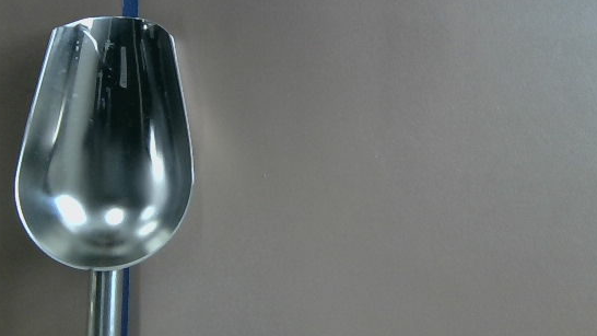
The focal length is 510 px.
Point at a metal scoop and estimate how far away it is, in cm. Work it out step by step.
Pixel: (107, 163)
Opposite edges: (14, 177), (183, 214)
Size in the image = √((183 - 14)² + (214 - 177)²) = 173 px
True size ≈ 9.7 cm
Depth = focal length · true size / size in the image = 510 · 9.7 / 173 = 28.6 cm
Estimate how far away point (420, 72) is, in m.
0.330
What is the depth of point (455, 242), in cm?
33.9
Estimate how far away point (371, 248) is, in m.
0.337
